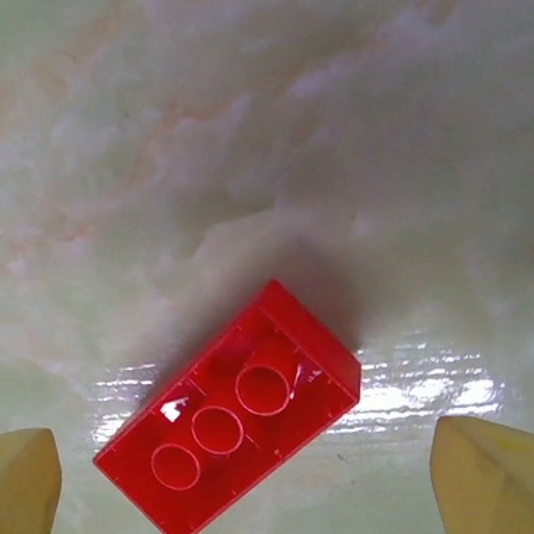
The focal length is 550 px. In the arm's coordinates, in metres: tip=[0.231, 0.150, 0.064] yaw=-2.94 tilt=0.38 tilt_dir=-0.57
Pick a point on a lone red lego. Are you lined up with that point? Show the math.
Lone red lego: pixel (230, 409)
Spot straight below the gripper: (280, 374)
Error right in the picture ≈ -0.012 m
Error up in the picture ≈ -0.010 m
Picture right, in the arm's axes = (cos(yaw), sin(yaw)) = (cos(-2.94), sin(-2.94)) = (-0.980, -0.200)
Picture up, in the arm's axes = (-sin(yaw), cos(yaw)) = (0.200, -0.980)
Move = error right × picture right + error up × picture up = -0.012 × (-0.980, -0.200) + (-0.010) × (0.200, -0.980) = (0.010, 0.012) m
New position = tip + move = (0.231, 0.150) + (0.010, 0.012) = (0.241, 0.162) m
Length of the move = √(0.010² + 0.012²) = 0.016 m
Lined up (within 0.02 m)? 0.016 < 0.02, so yes
